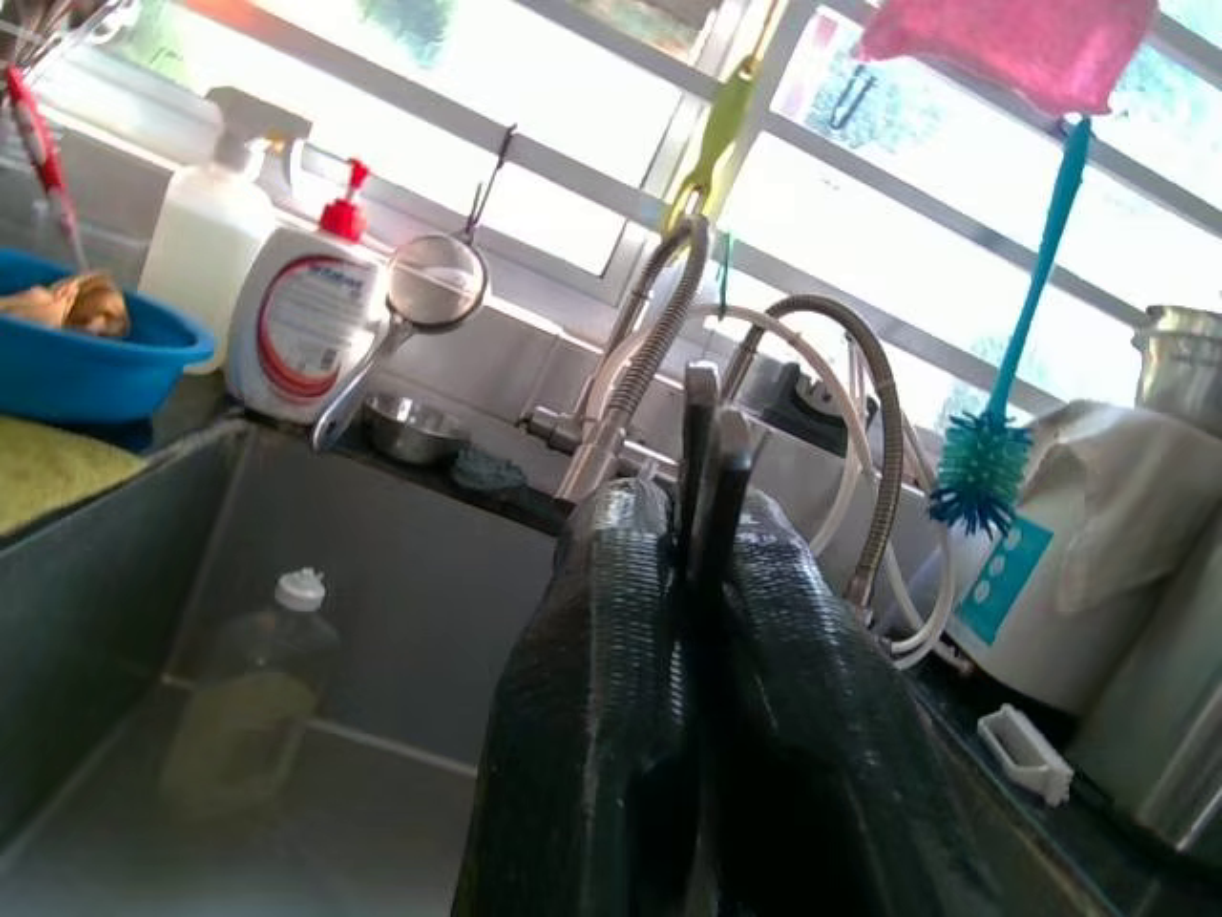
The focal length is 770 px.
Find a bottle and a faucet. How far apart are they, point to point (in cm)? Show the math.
Bottle: pixel (260, 686), depth: about 47.6 cm
Faucet: pixel (592, 438), depth: about 38.7 cm
Difference across the image: about 26.0 cm
Depth difference = 47.6 - 38.7 = 8.9 cm
Straight-line distance = sqrt(difference across the image^2 + depth difference^2) = sqrt(26.0^2 + 8.9^2) = 27.5 cm
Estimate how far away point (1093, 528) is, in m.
0.551
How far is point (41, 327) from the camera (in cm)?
36.2
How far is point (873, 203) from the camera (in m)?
0.667
